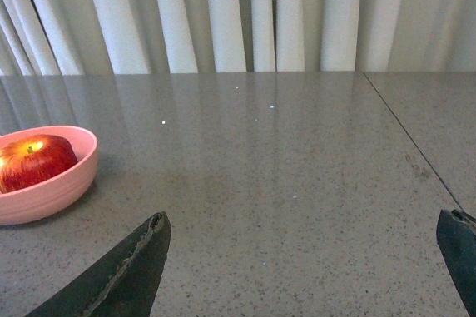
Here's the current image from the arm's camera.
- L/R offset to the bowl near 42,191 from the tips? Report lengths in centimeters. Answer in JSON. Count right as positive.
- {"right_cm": -20.6}
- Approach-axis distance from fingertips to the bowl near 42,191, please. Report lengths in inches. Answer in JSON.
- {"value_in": 6.0}
